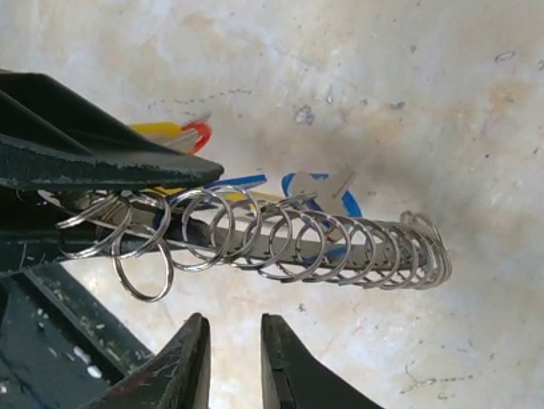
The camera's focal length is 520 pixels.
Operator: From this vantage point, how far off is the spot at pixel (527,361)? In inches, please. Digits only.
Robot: 8
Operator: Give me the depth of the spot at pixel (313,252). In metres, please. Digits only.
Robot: 0.15
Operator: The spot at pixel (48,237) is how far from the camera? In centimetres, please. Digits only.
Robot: 14
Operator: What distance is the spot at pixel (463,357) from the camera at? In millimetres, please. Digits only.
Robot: 212
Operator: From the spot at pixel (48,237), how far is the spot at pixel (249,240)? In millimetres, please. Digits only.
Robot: 55
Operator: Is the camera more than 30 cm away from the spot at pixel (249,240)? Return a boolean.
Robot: False
